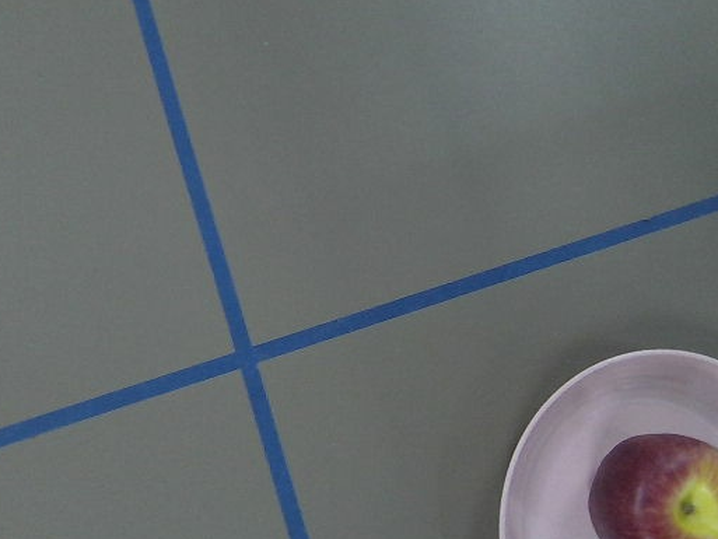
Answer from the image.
- If I'm looking through this camera, how far away is the spot at [10, 520]?
- 356 mm
- What depth would a depth sensor at the camera report for the apple located at [672, 511]?
- 318 mm
- Does the spot at [132, 214] sit beyond the 1000 mm mark from the camera? Yes or no?
- no
- Along the viewing direction, how far away is the spot at [339, 244]?
- 401 mm
- Depth reading at the spot at [175, 272]?
- 390 mm
- how far away is the apple located at [672, 511] from the spot at [228, 105]
- 341 mm
